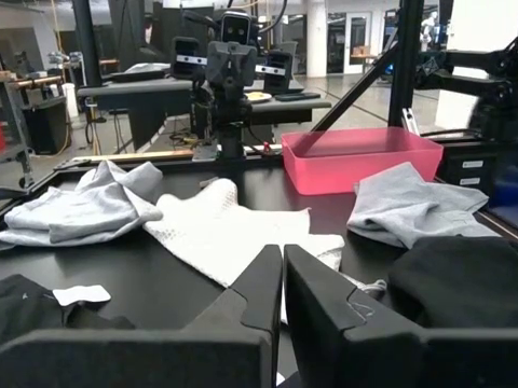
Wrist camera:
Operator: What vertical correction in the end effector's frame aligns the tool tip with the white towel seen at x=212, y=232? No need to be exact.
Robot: down: 147 millimeters
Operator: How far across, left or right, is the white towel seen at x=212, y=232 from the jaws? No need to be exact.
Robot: left: 62 millimeters
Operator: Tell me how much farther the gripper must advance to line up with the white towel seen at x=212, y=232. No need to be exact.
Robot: roughly 324 millimeters
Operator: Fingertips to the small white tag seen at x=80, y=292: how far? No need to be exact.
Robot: roughly 324 millimeters
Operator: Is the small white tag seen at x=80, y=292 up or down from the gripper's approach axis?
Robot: down
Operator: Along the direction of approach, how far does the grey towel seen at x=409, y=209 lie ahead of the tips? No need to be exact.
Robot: roughly 337 millimeters
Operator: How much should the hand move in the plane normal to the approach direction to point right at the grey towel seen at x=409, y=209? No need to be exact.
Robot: right: 202 millimeters, then down: 119 millimeters
